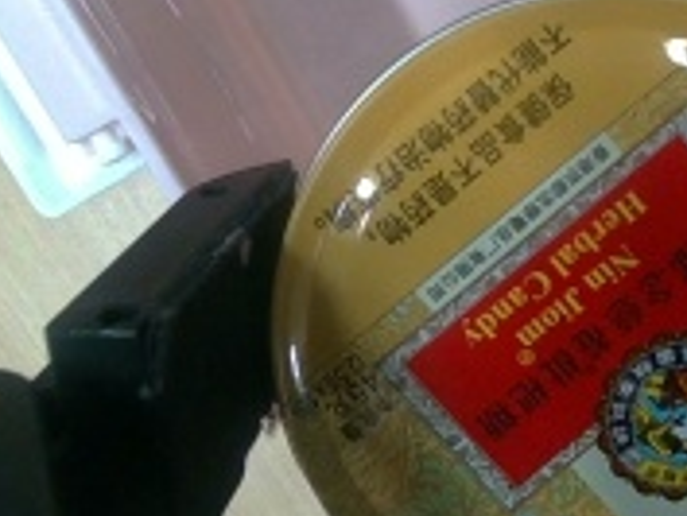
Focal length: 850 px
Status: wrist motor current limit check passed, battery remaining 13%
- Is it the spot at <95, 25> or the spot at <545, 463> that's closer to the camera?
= spot at <545, 463>
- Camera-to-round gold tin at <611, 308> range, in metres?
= 0.080
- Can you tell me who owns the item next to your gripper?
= I can't tell who owns it from what I see.
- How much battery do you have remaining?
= I have 13% battery remaining.
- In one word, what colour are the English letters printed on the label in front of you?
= Yellow
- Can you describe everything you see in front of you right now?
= A round gold tin labelled Nin Jiom Herbal Candy fills the right side of my view, tilted so its printing looks rotated, with a black gripper part beside it at the left. Behind them are a pinkish-brown surface, something pale white and green in the upper left corner, and a light tan surface.
